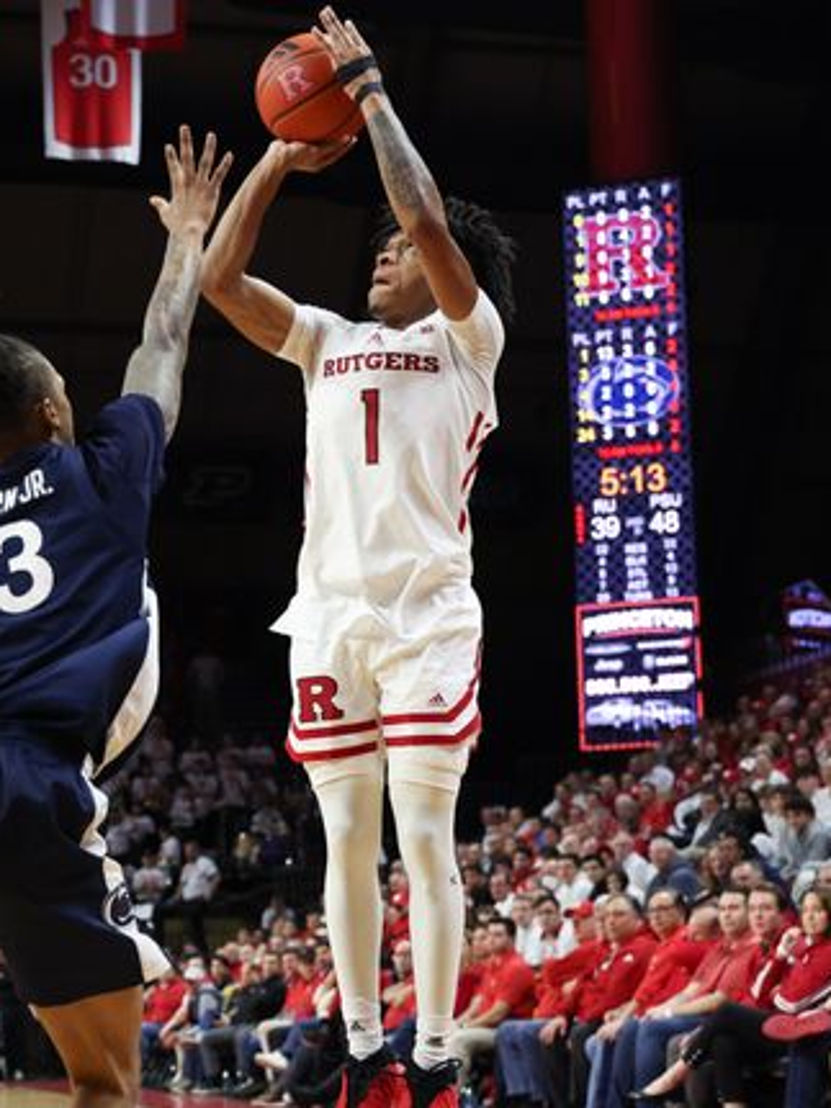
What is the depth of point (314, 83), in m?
4.809
